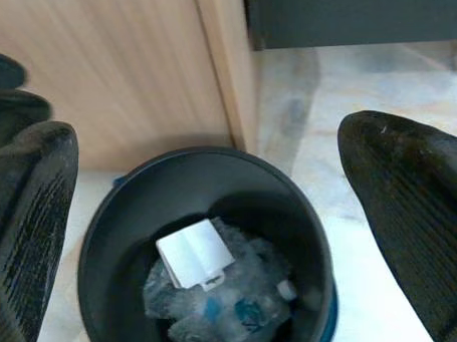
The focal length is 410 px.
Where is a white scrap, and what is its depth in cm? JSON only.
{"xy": [194, 257], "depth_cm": 61.4}
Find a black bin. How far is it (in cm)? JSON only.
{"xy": [104, 295], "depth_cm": 48.9}
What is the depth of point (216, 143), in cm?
63.0
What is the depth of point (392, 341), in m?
0.614
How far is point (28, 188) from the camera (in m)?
0.067
